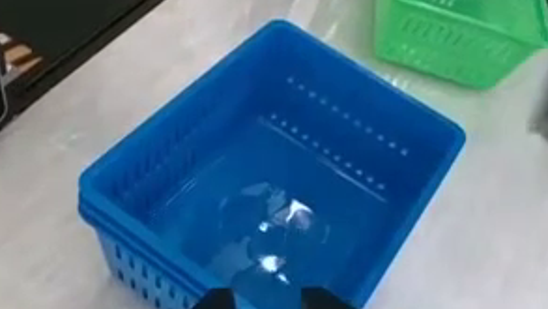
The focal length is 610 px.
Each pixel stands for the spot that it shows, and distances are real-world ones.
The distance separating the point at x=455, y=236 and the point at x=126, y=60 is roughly twenty-two centimetres.
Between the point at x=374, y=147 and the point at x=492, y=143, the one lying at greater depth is the point at x=492, y=143.
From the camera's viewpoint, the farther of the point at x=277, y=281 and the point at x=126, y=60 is the point at x=126, y=60.
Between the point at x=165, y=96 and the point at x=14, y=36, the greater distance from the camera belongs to the point at x=14, y=36.
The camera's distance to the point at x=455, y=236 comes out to thirty-six centimetres.
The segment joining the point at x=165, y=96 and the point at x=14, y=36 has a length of one hundred thirty-nine centimetres.
